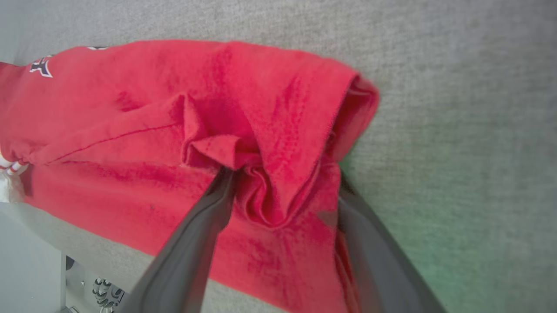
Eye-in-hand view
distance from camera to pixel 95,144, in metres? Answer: It's about 0.127 metres away.
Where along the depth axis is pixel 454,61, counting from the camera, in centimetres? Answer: The camera is 7.2 centimetres from pixel 454,61.
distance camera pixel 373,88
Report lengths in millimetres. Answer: The camera is 80 millimetres from pixel 373,88.
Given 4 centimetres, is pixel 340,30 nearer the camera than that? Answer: nope
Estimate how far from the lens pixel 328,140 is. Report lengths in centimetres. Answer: Around 8.6 centimetres.
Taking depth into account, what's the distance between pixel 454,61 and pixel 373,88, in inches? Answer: Just about 1.1 inches.
